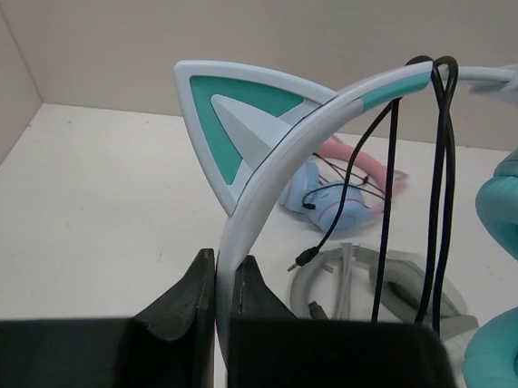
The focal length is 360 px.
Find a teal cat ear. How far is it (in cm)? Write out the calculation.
Pixel: (239, 108)
Opposite edges: (179, 63), (274, 146)
Apparent size = sqrt((274 - 179)^2 + (146 - 63)^2) = 126 px
Actual size: about 3.9 cm
Depth = focal length * actual size / apparent size = 360 * 3.9 / 126 = 11.1 cm
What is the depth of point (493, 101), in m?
0.627
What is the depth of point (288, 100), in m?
0.113
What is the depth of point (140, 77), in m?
0.642
